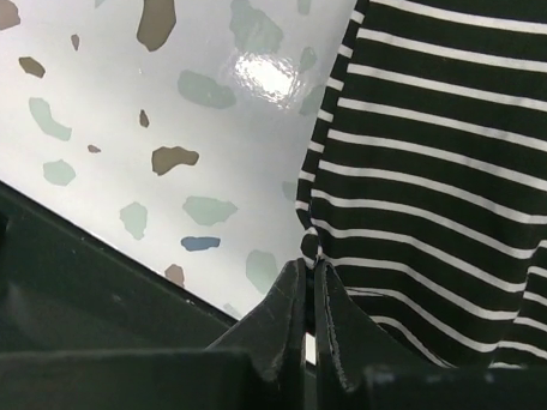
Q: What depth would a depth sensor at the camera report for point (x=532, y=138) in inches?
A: Approximately 5.3 inches.
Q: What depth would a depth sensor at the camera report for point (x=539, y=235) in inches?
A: Approximately 5.5 inches.
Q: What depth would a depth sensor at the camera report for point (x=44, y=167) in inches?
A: Approximately 7.6 inches.
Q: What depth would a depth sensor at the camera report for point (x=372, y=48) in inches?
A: Approximately 5.6 inches.
